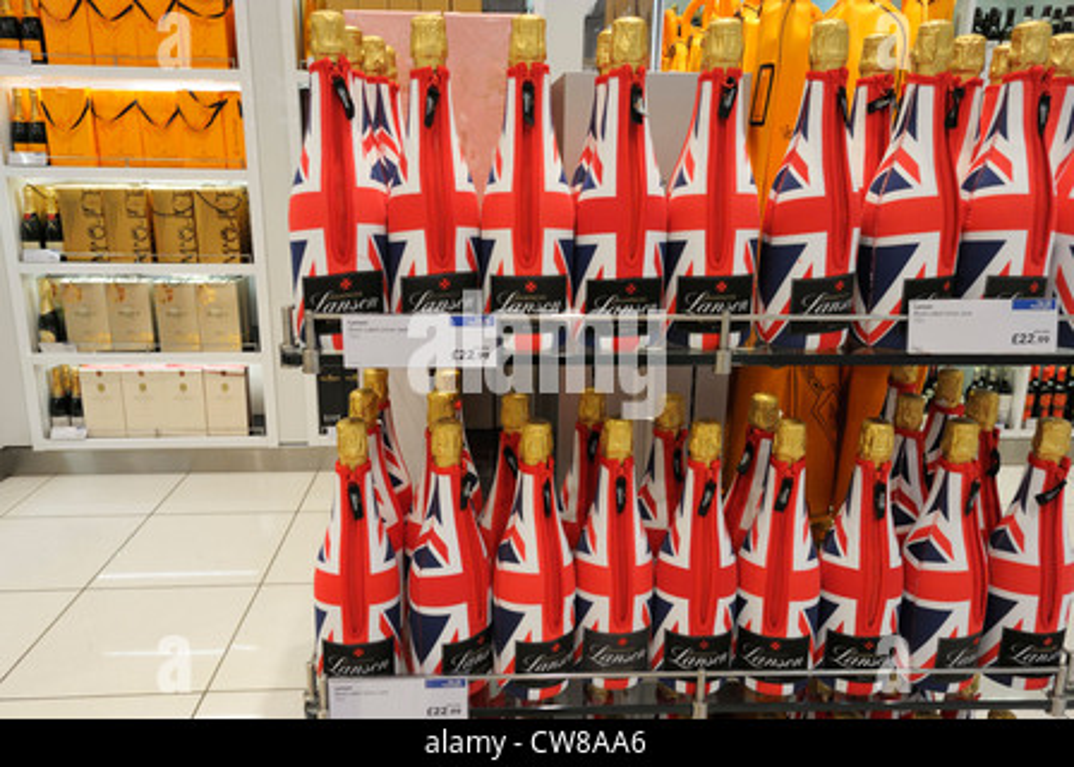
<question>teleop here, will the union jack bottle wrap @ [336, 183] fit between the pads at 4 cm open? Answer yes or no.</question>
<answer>No</answer>
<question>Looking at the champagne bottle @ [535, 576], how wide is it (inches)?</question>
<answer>3.4 in</answer>
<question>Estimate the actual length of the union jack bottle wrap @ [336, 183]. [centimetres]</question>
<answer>33.0 cm</answer>
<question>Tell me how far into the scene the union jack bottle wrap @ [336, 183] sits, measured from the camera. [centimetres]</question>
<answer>94.6 cm</answer>
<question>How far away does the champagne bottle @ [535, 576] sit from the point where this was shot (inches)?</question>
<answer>41.4 in</answer>
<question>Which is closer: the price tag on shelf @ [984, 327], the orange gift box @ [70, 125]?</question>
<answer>The price tag on shelf</answer>
